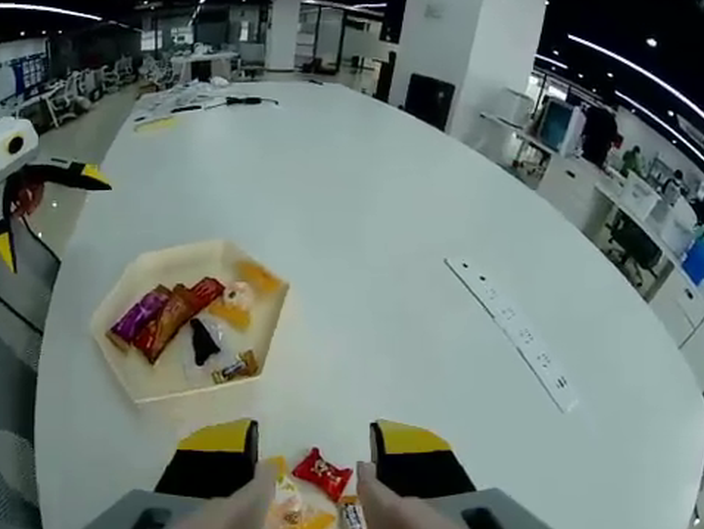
Q: Could you check if the spot at pixel column 224, row 324 is closer to the camera than 20 centimetres? Yes or no?
A: no
Q: Between the spot at pixel column 280, row 249 and the spot at pixel column 404, row 118, how far is it? Answer in a sentence.
A: My estimate is 103.3 centimetres.
Q: Is the spot at pixel column 203, row 164 in front of the spot at pixel column 539, row 301, as seen from the camera? Yes or no?
A: no
Q: Do you think the spot at pixel column 296, row 59 or the spot at pixel column 404, row 118 is closer to the camera? Answer in a sentence.
A: The spot at pixel column 404, row 118 is closest.
Q: Which is closer: the spot at pixel column 280, row 249, the spot at pixel column 389, row 389? Reply in plain English.
A: The spot at pixel column 389, row 389, by the look of it.
Q: how far apart the spot at pixel column 296, row 59 and the spot at pixel column 224, row 324
Tell me briefly.
A: About 694.8 centimetres apart.
